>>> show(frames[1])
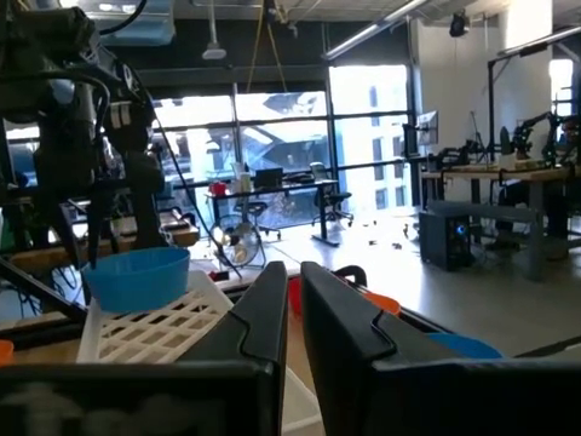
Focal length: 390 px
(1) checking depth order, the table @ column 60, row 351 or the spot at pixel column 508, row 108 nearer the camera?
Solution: the table @ column 60, row 351
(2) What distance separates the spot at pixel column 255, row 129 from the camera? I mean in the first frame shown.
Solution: 514 cm
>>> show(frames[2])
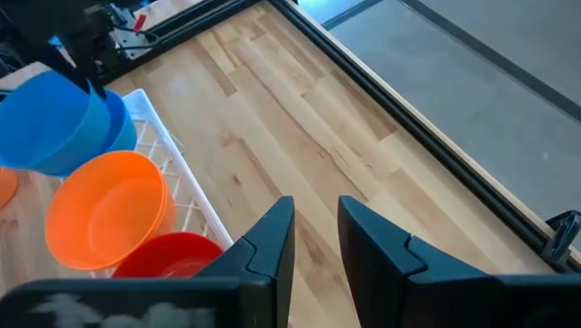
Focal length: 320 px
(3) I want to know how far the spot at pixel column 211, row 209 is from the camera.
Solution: 34 cm
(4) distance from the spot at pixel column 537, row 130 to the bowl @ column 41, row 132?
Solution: 171 cm
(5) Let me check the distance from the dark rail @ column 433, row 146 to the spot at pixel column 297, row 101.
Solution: 24 cm
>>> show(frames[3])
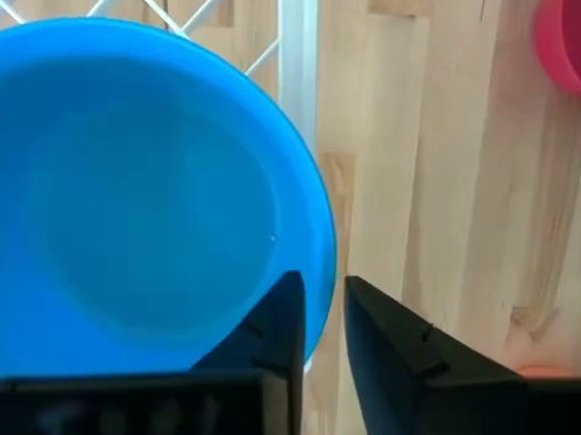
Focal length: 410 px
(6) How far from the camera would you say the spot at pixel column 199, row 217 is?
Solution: 14 cm
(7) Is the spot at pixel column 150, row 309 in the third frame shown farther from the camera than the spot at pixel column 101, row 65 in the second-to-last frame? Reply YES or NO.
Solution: NO
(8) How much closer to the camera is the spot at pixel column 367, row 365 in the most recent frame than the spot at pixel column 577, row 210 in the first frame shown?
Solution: 346 cm
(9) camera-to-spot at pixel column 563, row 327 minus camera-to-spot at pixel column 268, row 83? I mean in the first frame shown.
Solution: -263 cm
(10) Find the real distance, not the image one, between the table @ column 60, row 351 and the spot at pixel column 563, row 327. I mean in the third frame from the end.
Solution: 276 cm
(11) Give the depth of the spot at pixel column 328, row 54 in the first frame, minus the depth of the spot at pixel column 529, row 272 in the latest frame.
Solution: 484 cm
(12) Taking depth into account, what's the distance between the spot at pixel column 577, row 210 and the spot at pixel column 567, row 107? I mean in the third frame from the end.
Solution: 144 cm
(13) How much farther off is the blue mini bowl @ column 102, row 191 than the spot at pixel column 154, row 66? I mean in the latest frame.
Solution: 4 cm
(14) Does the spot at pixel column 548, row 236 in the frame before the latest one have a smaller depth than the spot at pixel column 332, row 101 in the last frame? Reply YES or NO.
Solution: NO
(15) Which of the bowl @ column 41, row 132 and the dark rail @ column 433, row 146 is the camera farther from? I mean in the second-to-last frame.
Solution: the dark rail
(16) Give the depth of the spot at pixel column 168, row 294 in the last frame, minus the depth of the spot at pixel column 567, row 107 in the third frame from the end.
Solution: -419 cm
